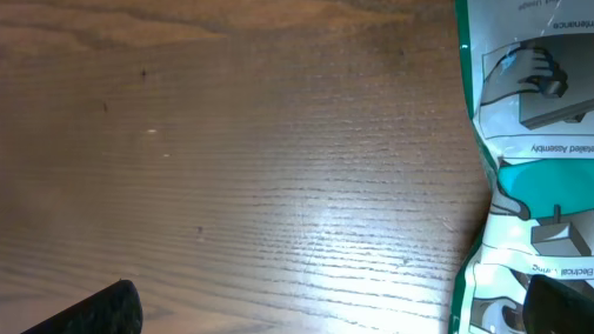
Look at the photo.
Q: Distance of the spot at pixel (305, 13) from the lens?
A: 20 cm
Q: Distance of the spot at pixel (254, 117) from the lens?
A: 22 cm
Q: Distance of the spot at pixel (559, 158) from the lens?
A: 14 cm
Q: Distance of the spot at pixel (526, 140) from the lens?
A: 15 cm
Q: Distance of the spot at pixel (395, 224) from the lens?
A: 21 cm
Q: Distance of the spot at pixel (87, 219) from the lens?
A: 28 cm
